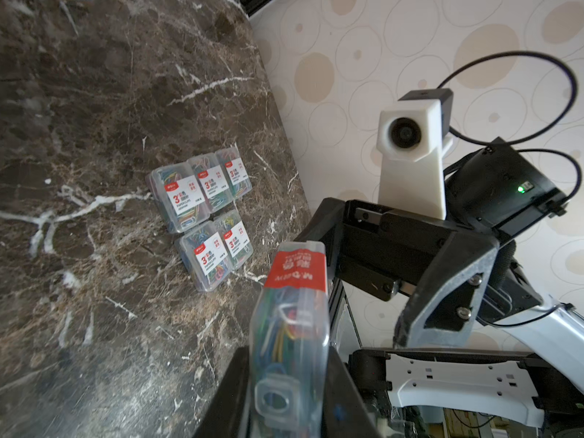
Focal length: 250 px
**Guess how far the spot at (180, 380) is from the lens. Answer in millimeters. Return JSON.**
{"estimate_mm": 257}

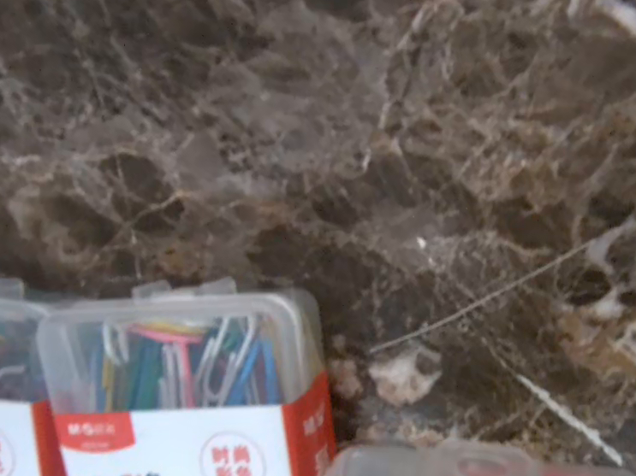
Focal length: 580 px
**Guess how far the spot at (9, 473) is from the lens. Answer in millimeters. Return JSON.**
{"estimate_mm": 135}

